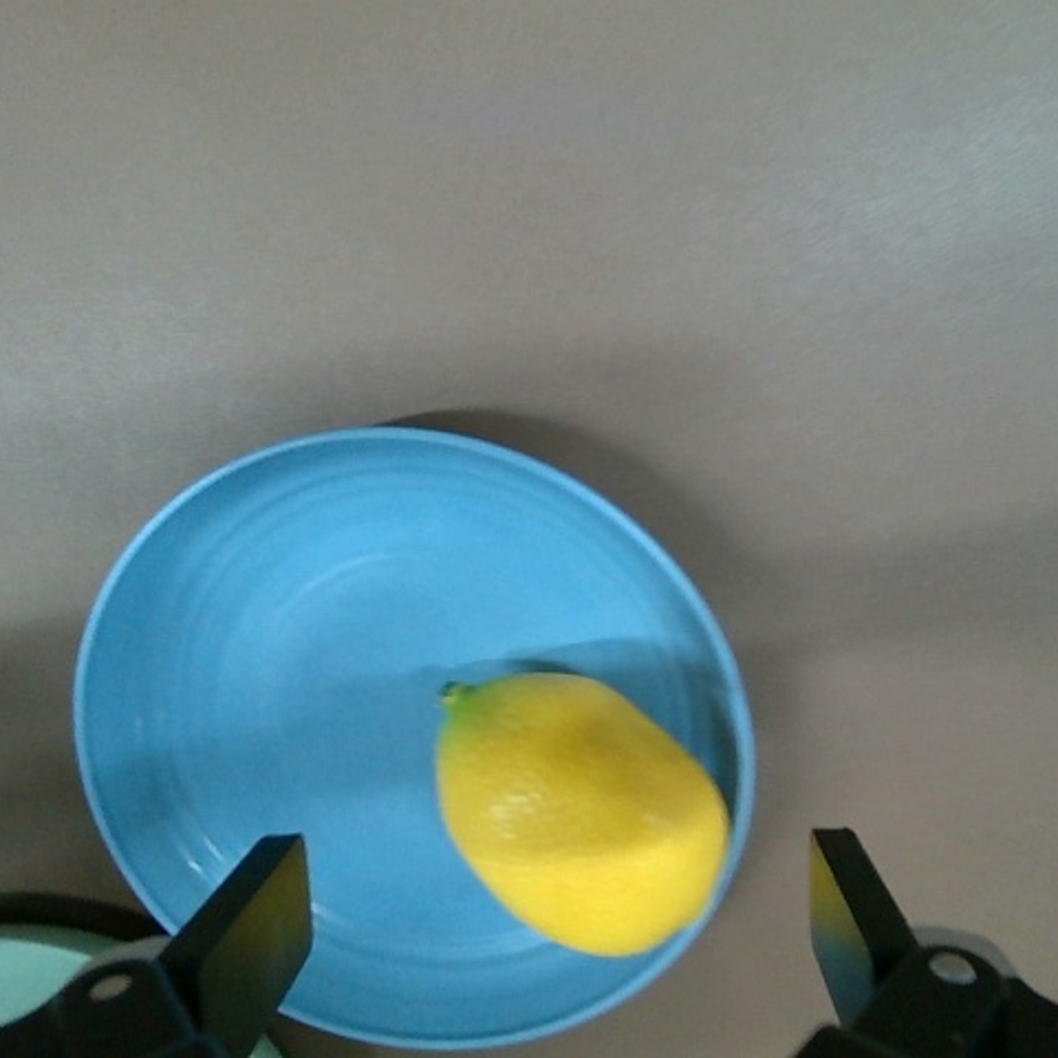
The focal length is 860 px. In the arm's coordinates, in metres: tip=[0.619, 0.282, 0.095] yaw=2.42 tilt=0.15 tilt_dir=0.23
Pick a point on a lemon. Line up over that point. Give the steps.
Lemon: at (580, 814)
Going straight down, the gripper lands at: (591, 718)
Error right in the picture ≈ -0.002 m
Error up in the picture ≈ -0.018 m
Picture right, in the arm's axes = (cos(yaw), sin(yaw)) = (cos(2.42), sin(2.42)) = (-0.751, 0.661)
Picture up, in the arm's axes = (-sin(yaw), cos(yaw)) = (-0.661, -0.751)
Move = error right × picture right + error up × picture up = -0.002 × (-0.751, 0.661) + (-0.018) × (-0.661, -0.751) = (0.013, 0.012) m
Goal = tip + move = (0.619, 0.282) + (0.013, 0.012) = (0.632, 0.294) m
Distance to move = √(0.013² + 0.012²) = 0.018 m
Lined up to begin with (within 0.02 m)? 0.018 < 0.02, so yes
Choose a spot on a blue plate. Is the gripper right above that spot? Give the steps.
Blue plate: at (283, 664)
Going straight down, the gripper lands at: (591, 718)
Error right in the picture ≈ -0.098 m
Error up in the picture ≈ -0.002 m
Picture right, in the arm's axes = (cos(yaw), sin(yaw)) = (cos(2.42), sin(2.42)) = (-0.751, 0.661)
Picture up, in the arm's axes = (-sin(yaw), cos(yaw)) = (-0.661, -0.751)
Move = error right × picture right + error up × picture up = -0.098 × (-0.751, 0.661) + (-0.002) × (-0.661, -0.751) = (0.075, -0.063) m
Goal = tip + move = (0.619, 0.282) + (0.075, -0.063) = (0.694, 0.219) m
Distance to move = √(0.075² + (-0.063)²) = 0.098 m
Lined up (within 0.02 m)? 0.098 ≥ 0.02, so no
